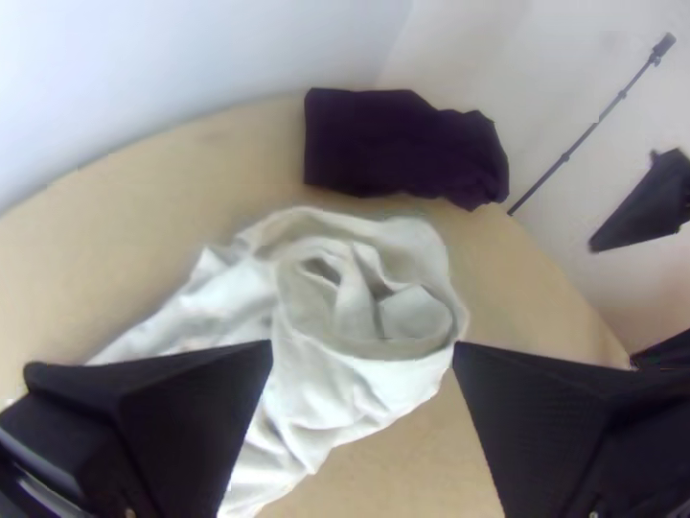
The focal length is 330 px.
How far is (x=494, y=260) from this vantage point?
15.71 inches

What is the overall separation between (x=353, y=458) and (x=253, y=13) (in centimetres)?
55.5

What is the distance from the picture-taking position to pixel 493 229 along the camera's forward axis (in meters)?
0.439

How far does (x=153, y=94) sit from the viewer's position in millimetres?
360

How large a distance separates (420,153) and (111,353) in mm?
386

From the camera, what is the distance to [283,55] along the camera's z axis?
501 millimetres

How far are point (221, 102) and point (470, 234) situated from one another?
43.9 cm

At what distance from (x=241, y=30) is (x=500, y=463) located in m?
0.547

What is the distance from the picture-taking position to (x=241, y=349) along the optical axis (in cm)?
9.1

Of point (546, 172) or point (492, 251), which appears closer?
point (492, 251)

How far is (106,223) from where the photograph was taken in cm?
24.0

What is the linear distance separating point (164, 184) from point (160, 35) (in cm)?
21.4

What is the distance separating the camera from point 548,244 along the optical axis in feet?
3.901

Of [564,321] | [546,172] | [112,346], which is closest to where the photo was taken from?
[112,346]

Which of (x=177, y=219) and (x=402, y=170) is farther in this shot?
(x=402, y=170)

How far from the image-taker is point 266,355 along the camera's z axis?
0.112 m

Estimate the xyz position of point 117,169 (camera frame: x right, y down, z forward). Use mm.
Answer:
(-237, -93, 274)

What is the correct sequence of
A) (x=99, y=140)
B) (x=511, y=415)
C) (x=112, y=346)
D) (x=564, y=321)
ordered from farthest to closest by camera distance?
(x=564, y=321), (x=99, y=140), (x=112, y=346), (x=511, y=415)

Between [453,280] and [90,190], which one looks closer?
[90,190]

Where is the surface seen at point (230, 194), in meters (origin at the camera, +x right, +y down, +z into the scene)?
(-0.113, -0.064, 0.308)

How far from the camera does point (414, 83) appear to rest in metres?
0.871

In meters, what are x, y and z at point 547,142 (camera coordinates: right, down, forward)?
(0.790, -0.465, 1.065)

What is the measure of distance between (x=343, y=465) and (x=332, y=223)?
0.578 feet
